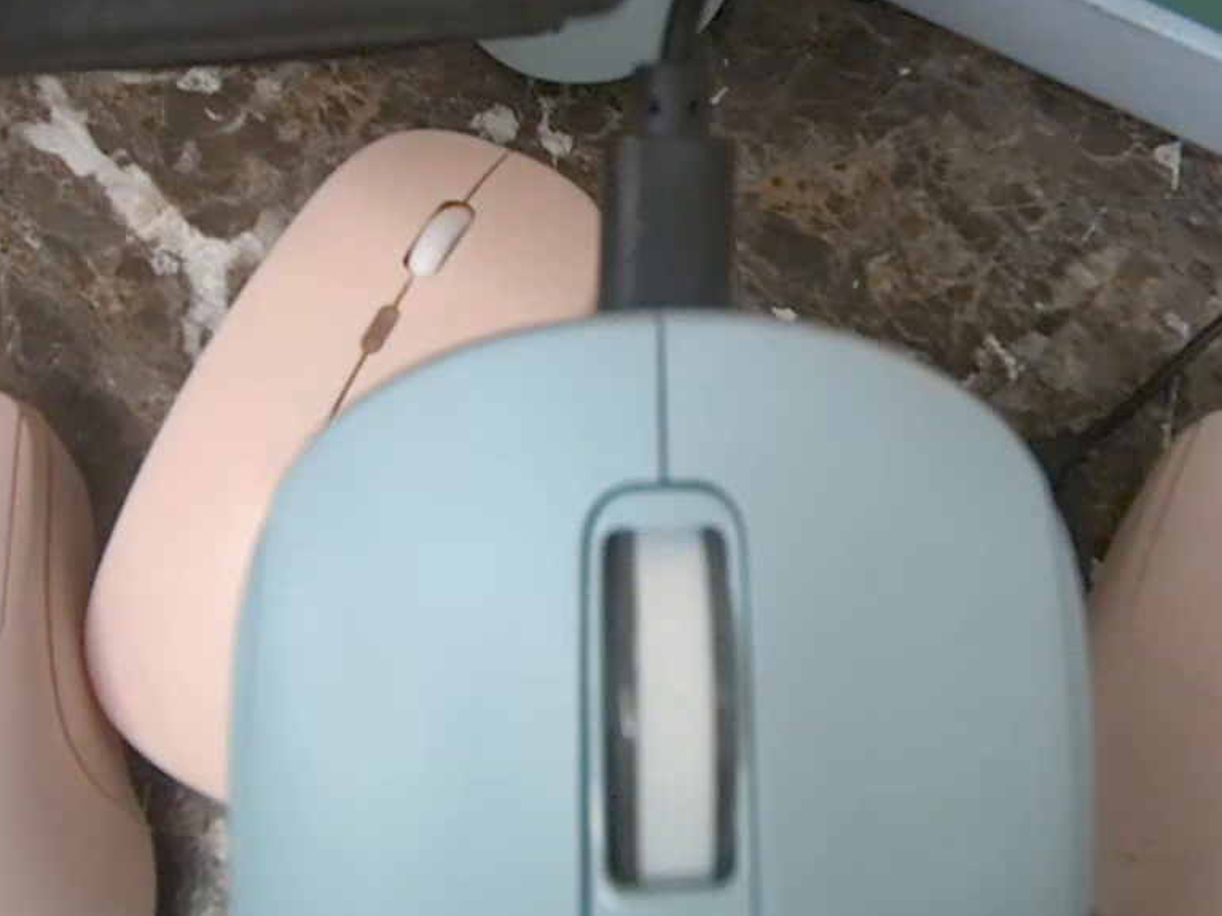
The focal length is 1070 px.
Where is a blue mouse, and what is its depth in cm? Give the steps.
Position in the image: (658, 808)
Edges: (233, 796), (1090, 796)
Apparent size = 1090 − 233 = 857 px
True size ≈ 5.2 cm
Distance = focal length × true size / apparent size = 1070 × 5.2 / 857 = 6.5 cm
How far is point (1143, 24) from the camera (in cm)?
18.3
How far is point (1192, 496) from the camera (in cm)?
16.0
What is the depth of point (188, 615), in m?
0.164
